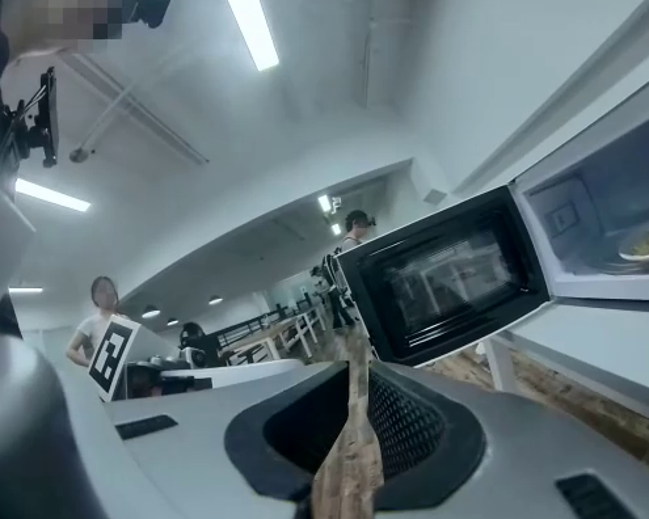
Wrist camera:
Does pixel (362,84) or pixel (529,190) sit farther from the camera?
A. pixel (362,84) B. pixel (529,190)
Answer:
A
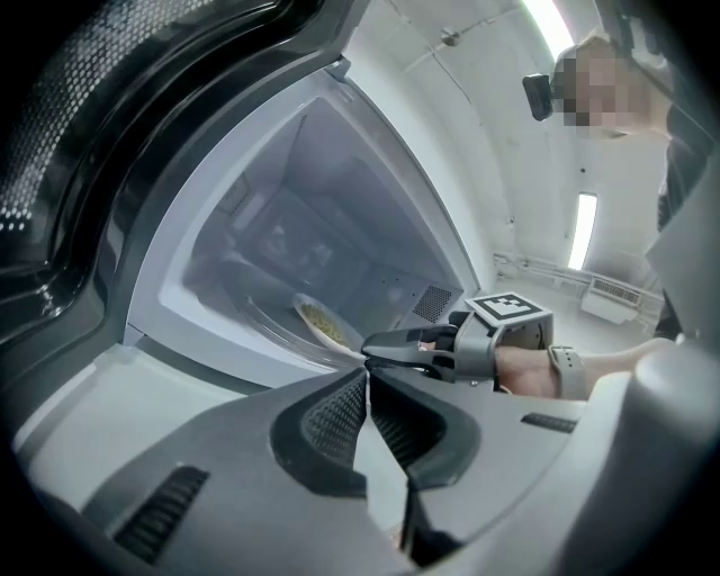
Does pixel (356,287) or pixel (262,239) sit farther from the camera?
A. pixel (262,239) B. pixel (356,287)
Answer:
B
